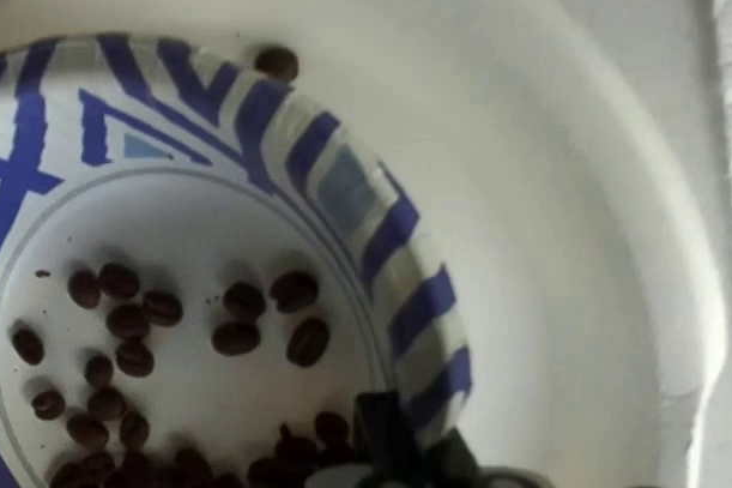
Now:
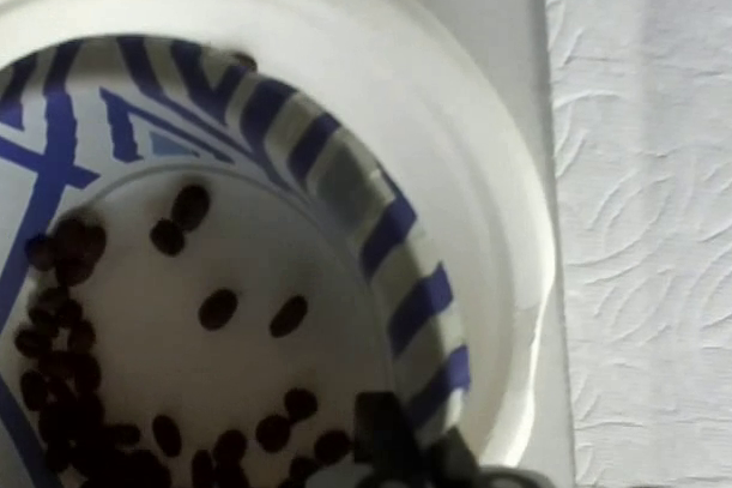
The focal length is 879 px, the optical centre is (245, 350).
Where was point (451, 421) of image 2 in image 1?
on the gripper
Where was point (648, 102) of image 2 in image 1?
out of view
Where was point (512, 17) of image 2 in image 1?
out of view
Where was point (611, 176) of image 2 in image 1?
out of view
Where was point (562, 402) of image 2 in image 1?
out of view
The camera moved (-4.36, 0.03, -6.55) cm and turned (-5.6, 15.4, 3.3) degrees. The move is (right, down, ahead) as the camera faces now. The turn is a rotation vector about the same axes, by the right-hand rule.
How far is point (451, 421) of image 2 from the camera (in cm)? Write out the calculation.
Same point in image 1: it moves with the camera, so can't triangulate
Estimated depth ~ 15.1 cm
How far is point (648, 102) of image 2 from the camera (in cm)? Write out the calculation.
Same point in image 1: out of view, so can't triangulate
Estimated depth ~ 23.6 cm
